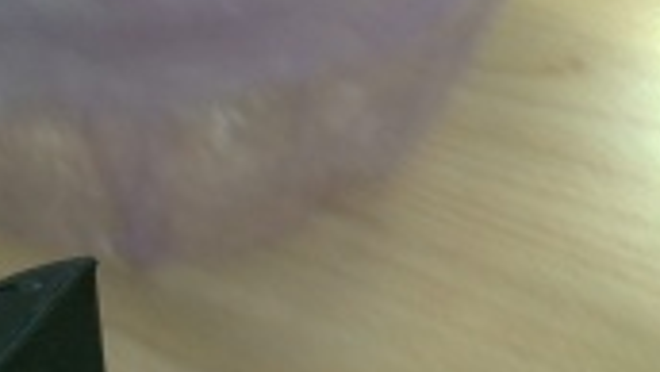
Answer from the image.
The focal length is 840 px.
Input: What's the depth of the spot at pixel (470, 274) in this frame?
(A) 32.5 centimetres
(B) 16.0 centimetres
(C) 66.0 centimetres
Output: B
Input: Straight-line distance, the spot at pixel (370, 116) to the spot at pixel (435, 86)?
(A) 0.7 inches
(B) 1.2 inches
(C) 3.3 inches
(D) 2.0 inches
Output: A
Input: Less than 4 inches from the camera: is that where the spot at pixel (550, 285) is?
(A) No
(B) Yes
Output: A
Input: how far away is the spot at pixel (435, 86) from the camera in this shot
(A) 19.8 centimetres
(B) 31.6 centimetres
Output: A
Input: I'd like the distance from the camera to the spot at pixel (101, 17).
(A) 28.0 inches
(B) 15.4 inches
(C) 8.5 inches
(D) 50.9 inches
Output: C
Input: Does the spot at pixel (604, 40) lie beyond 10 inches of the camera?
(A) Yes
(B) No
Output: B
